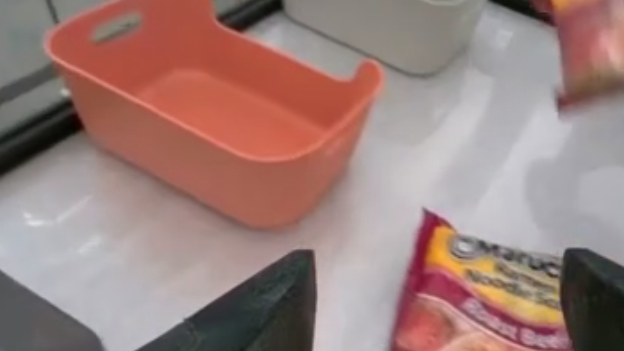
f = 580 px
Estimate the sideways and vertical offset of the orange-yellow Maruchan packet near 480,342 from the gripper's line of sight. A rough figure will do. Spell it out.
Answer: right four centimetres, down thirteen centimetres
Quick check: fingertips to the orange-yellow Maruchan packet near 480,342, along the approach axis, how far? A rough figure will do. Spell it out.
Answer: sixteen centimetres
